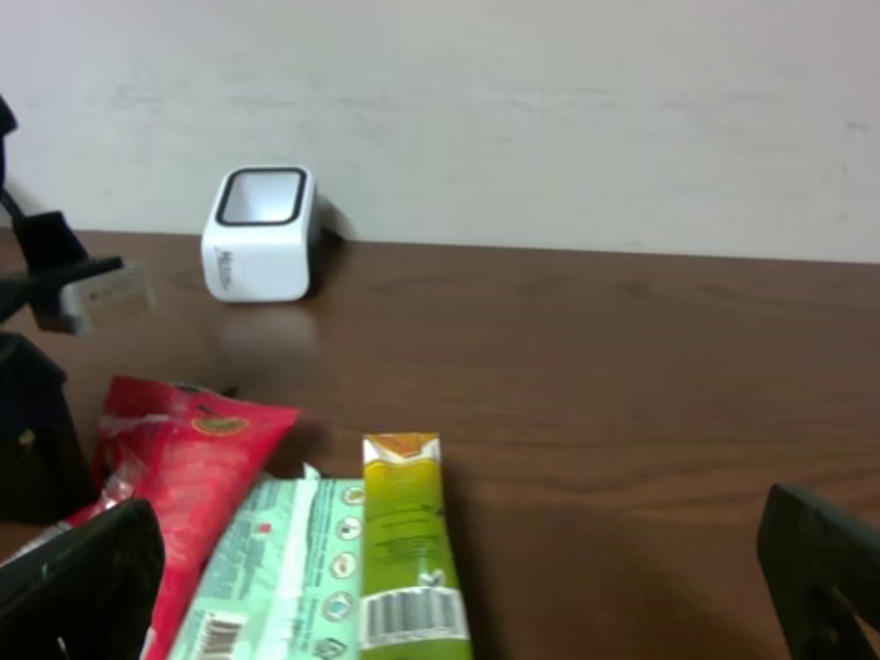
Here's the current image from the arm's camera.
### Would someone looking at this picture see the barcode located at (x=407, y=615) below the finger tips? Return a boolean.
True

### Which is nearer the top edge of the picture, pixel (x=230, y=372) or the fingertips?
Pixel (x=230, y=372)

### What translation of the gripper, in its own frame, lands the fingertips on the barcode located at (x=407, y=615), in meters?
Left by 0.014 meters, down by 0.101 meters, forward by 0.071 meters

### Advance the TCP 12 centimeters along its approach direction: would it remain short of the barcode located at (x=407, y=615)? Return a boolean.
False

